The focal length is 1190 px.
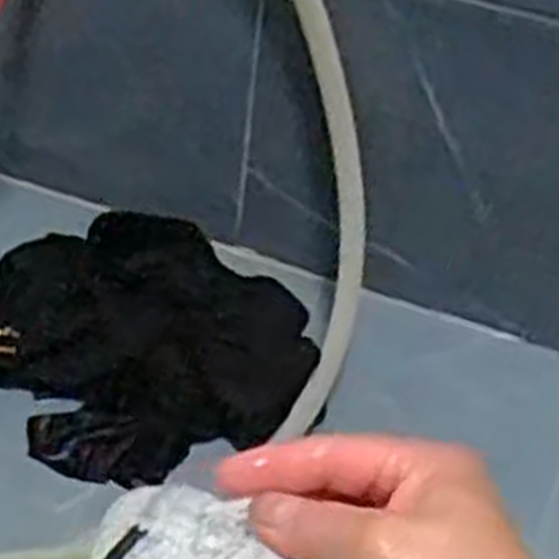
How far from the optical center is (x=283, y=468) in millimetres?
426

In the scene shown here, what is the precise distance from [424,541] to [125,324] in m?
0.55

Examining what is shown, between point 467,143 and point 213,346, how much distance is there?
9.61 inches

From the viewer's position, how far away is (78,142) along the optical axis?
1.07 meters

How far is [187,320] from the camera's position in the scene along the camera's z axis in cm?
90.5

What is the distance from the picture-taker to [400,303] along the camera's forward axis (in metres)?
1.02

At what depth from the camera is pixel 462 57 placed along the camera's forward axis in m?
0.88

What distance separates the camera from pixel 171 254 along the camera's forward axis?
92.9 cm

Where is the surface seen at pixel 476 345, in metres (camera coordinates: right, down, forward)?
(0.164, 0.056, 1.023)

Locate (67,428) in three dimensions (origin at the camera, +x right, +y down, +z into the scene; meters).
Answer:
(-0.160, 0.112, 0.884)

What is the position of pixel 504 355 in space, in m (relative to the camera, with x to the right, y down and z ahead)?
(0.186, 0.064, 1.021)

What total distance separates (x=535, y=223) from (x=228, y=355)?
0.26 m

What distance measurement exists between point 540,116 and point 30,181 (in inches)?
18.47

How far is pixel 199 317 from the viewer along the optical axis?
2.971ft

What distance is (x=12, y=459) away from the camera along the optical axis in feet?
2.86

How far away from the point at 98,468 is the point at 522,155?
0.39 meters

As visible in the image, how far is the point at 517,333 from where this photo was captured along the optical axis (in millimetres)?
1009
